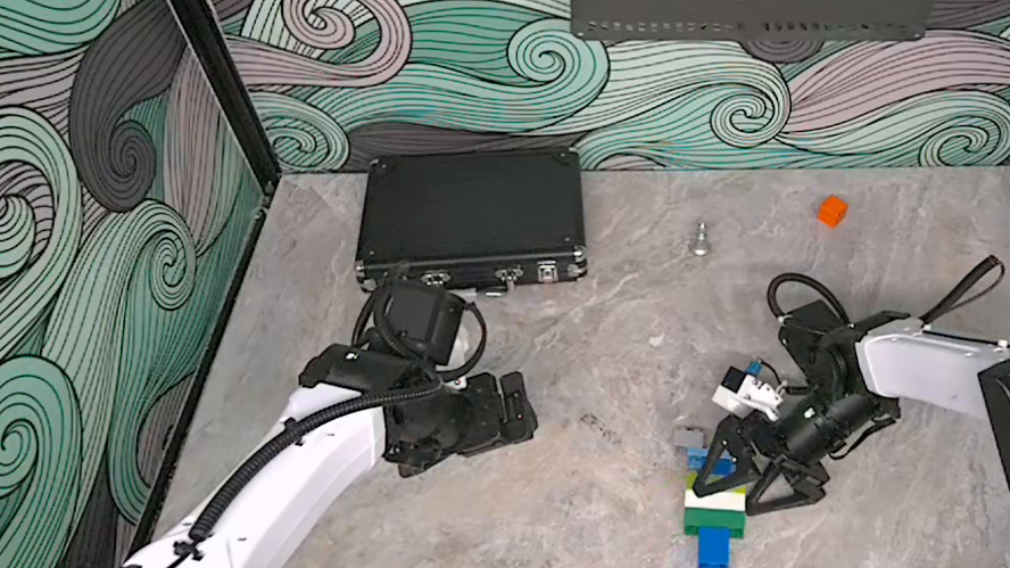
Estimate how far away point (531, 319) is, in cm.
107.5
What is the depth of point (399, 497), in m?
0.917
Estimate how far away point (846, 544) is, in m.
0.886
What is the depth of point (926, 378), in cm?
65.6
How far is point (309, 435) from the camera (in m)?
0.538
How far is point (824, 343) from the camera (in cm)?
77.9
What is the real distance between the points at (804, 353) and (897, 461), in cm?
21.1
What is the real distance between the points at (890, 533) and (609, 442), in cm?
32.3
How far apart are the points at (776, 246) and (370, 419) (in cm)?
71.2
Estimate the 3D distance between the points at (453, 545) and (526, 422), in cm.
21.5
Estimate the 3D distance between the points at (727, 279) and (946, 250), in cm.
31.3
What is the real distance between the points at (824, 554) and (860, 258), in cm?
42.3
